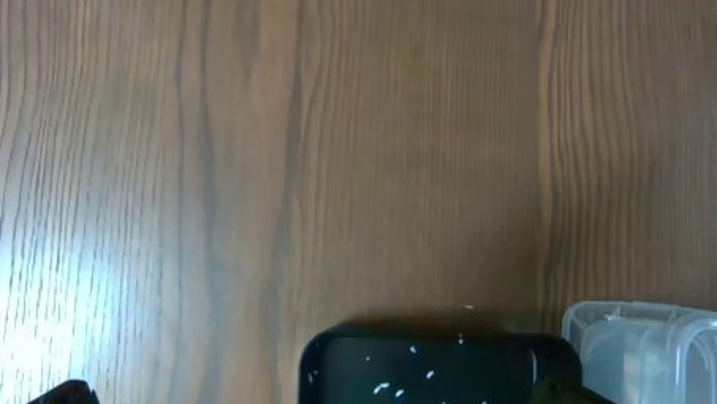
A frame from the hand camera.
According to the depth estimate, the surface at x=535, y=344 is 15.0 inches from the camera.
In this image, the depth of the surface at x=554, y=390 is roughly 3.5 inches.
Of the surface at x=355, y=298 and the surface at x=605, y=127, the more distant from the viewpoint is the surface at x=605, y=127.
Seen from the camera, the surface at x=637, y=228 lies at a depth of 16.6 inches.
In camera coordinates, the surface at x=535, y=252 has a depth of 15.8 inches.
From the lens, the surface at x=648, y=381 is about 13.4 inches away.
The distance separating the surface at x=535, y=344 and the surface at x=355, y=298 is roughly 5.4 inches.
